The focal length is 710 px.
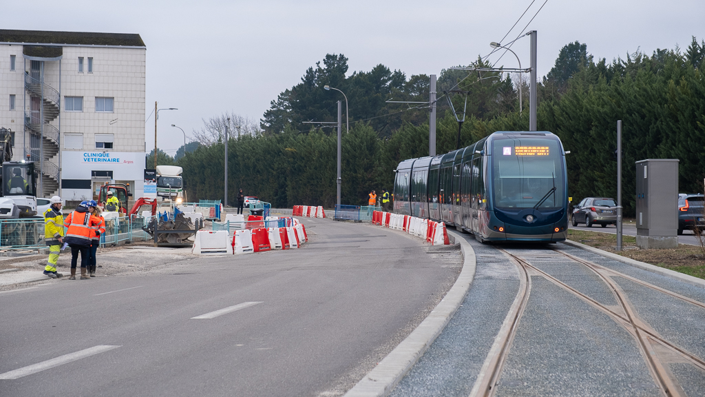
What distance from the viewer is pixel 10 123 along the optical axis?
54.5 metres

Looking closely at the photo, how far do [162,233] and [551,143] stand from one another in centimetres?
1402

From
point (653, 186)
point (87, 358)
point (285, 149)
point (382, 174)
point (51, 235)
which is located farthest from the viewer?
point (285, 149)

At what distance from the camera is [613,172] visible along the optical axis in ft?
125

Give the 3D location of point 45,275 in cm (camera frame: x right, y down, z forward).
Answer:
(-695, 173, 1602)

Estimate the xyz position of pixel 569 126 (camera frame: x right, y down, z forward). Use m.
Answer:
(13.08, -4.33, 42.69)

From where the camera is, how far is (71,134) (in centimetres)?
5747

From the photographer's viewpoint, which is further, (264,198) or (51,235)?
(264,198)

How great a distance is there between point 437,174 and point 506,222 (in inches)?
464

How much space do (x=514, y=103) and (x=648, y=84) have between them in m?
36.6

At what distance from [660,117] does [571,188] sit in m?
7.45

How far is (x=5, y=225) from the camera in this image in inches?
795

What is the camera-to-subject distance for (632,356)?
22.2ft

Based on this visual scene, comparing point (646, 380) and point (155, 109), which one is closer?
point (646, 380)

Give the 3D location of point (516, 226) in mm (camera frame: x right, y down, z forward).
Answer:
(4675, 797, 20266)

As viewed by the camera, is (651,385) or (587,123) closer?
(651,385)

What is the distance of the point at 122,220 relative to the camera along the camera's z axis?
25781mm

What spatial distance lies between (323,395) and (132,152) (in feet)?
185

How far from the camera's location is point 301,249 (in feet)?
79.2

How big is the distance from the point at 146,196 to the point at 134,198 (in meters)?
4.62

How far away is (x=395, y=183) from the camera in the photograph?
4428 cm

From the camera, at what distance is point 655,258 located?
16.5 metres

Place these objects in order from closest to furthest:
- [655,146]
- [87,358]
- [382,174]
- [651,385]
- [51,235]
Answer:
1. [651,385]
2. [87,358]
3. [51,235]
4. [655,146]
5. [382,174]
